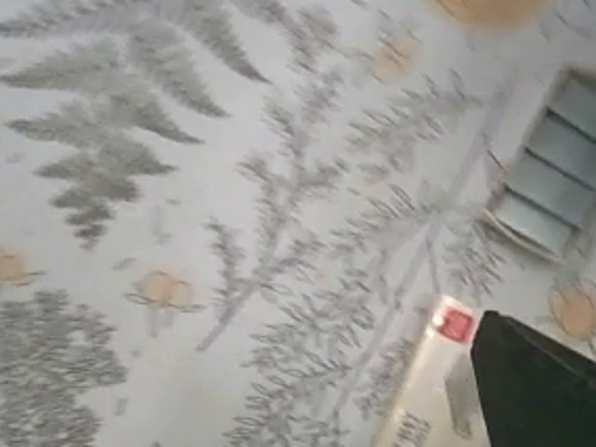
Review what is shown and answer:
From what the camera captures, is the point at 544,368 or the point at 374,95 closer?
the point at 544,368

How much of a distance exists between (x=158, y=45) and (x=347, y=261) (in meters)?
0.099

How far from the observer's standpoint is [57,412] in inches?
10.47

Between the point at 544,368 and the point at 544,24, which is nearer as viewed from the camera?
the point at 544,368

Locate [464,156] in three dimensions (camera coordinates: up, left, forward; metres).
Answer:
(0.022, -0.054, 0.271)

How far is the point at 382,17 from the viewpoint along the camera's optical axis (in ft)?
0.916

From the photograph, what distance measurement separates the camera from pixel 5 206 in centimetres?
27.7

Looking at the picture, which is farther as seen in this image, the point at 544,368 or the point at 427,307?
the point at 427,307

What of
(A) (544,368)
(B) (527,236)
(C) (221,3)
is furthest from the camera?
(C) (221,3)

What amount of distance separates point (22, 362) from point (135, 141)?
8.3cm

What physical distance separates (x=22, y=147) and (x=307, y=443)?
0.139 metres

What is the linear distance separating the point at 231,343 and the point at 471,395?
0.251ft

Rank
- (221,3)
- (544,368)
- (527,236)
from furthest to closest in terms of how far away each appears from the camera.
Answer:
1. (221,3)
2. (527,236)
3. (544,368)

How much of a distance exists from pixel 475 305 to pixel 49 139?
153 mm

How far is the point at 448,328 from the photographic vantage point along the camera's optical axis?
24.4 centimetres

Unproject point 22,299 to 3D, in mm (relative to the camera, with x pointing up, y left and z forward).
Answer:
(-26, 93, 272)

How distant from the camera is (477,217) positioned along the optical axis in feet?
0.879

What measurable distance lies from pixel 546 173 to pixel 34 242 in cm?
16.8

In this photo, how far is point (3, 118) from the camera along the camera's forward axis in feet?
0.926

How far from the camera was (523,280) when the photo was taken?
0.263 m

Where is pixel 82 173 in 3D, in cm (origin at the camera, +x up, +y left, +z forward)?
(1.7, 7.4, 27.7)

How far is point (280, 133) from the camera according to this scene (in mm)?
275

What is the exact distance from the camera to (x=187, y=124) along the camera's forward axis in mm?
278
